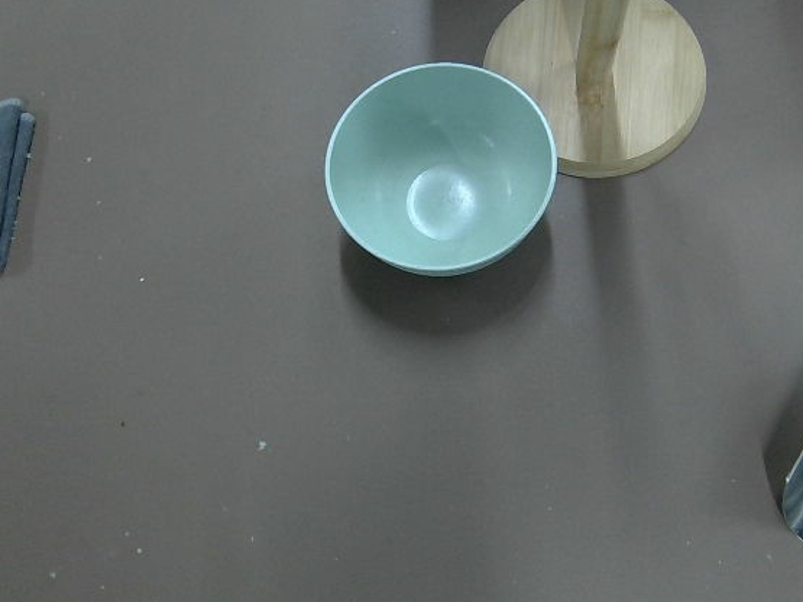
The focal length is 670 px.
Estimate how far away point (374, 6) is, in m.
0.486
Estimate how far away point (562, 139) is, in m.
0.436
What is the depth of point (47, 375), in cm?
42.0
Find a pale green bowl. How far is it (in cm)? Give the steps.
Position in the image: (442, 157)
Opposite edges: (364, 91), (517, 243)
Size in pixels = sqrt((517 - 364)^2 + (243 - 91)^2) = 216 px
Actual size: about 13.0 cm
Depth = focal length * actual size / size in pixels = 670 * 13.0 / 216 = 40.3 cm
